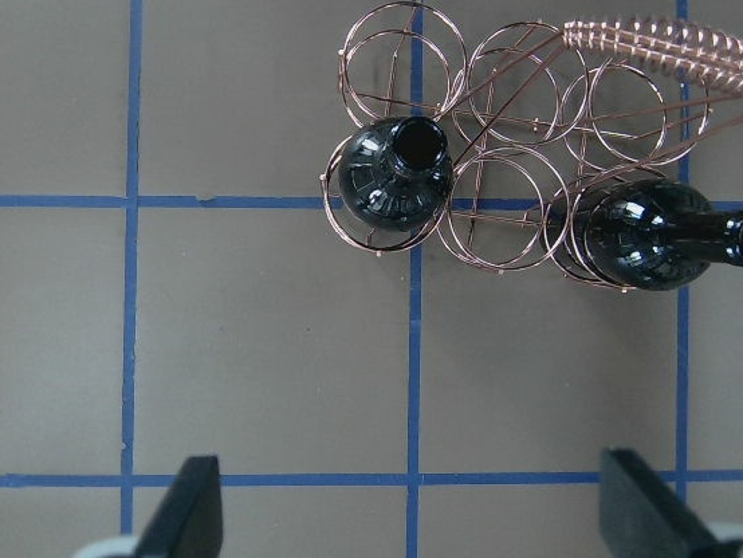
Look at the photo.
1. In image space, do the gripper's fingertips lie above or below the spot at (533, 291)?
The gripper's fingertips appear below the spot at (533, 291) in the picture.
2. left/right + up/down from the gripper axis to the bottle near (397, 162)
The gripper should go 0.01 meters right and 0.08 meters up.
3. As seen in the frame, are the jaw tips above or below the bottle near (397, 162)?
In the frame, the jaw tips are below the bottle near (397, 162).
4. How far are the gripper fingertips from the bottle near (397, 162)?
The bottle near (397, 162) is 0.16 meters away.
